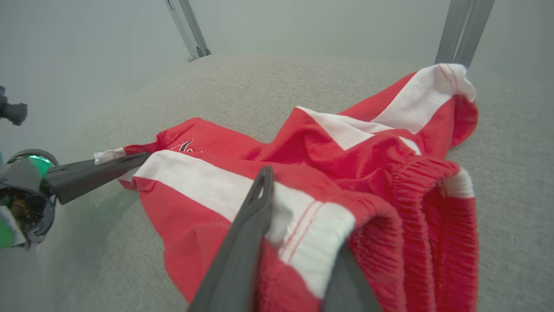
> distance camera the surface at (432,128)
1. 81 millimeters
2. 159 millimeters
2.
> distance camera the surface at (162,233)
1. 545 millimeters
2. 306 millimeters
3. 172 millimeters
3.
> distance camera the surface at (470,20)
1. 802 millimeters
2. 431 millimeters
2.
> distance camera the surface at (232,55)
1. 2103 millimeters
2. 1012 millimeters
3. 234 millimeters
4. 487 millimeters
4.
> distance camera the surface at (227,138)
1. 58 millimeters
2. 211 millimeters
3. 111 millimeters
2.
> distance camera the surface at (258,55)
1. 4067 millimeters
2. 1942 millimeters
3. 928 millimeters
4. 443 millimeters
4.
